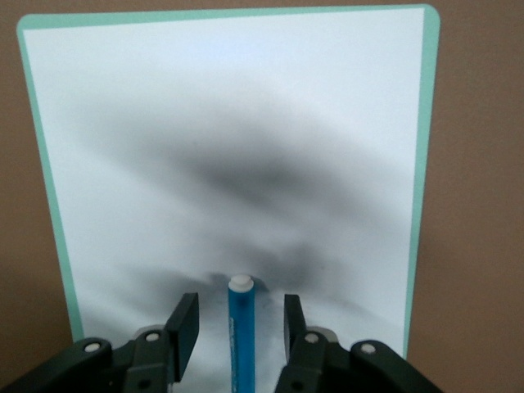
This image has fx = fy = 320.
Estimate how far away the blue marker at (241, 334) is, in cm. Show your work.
Real size ≈ 1.4 cm
Endpoints: (229, 334), (254, 334)
Apparent size = 254 − 229 = 25 px
Distance from the camera = focal length × real size / apparent size = 320 × 1.4 / 25 = 17.9 cm
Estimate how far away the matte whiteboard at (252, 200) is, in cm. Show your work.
Real size ≈ 22.3 cm
Endpoints: (50, 206), (422, 196)
Apparent size = √((422 − 50)² + (206 − 196)²) = 372 px
Distance from the camera = focal length × real size / apparent size = 320 × 22.3 / 372 = 19.2 cm
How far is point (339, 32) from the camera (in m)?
0.166
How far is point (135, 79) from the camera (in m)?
0.173
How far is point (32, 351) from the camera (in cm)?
21.5
